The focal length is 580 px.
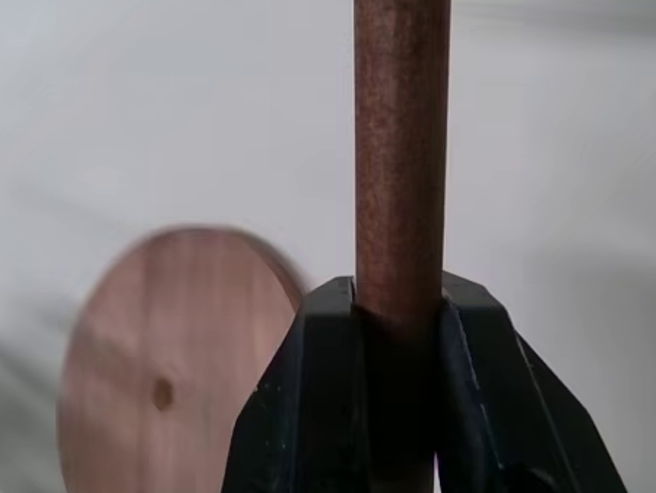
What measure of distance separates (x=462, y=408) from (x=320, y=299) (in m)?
0.03

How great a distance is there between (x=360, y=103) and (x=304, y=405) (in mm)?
39

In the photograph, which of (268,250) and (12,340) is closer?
(268,250)

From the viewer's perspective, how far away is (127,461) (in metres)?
0.24

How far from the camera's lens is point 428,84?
0.07m

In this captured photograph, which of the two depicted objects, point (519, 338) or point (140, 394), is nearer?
point (519, 338)

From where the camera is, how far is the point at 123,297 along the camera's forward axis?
0.26 metres

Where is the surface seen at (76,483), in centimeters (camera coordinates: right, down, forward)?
(-11.1, 10.5, 25.5)

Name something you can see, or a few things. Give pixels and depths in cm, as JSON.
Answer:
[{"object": "pole", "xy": [402, 108], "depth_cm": 7.3}]

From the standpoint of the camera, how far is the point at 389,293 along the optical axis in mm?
77

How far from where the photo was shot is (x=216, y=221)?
0.832ft

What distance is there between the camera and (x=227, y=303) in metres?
0.23

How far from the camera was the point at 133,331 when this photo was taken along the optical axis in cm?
25.2

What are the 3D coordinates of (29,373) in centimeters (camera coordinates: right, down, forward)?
(-15.6, 6.7, 30.1)

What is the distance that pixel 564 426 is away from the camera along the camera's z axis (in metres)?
0.06

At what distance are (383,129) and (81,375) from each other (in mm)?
238

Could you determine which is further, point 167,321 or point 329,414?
point 167,321

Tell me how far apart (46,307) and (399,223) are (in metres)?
0.28
